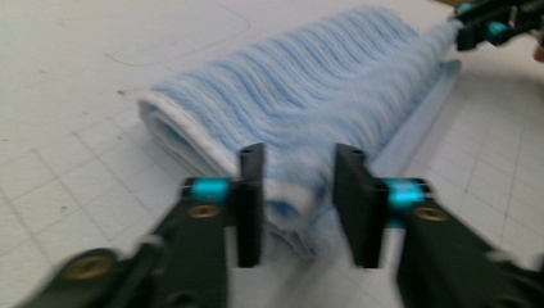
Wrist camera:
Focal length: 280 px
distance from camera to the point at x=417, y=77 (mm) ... 201
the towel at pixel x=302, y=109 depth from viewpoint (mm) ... 175
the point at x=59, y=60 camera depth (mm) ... 200
